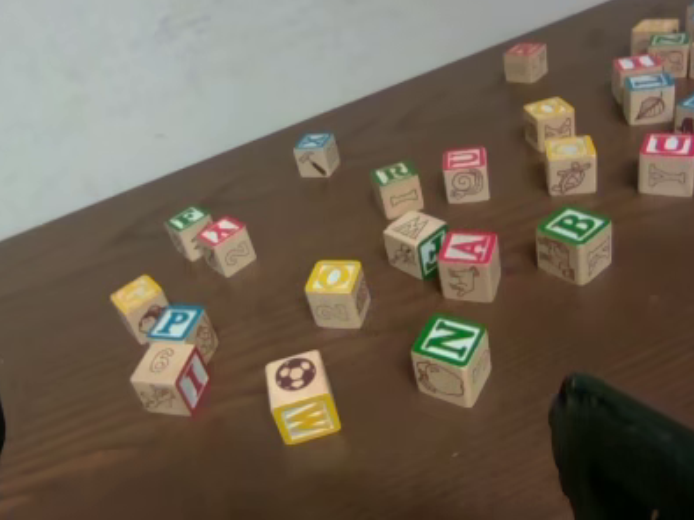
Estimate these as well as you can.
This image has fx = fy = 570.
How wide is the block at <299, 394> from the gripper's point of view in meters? 0.031 meters
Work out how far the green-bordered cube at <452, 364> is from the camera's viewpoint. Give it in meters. 0.269 meters
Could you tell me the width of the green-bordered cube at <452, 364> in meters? 0.041 meters
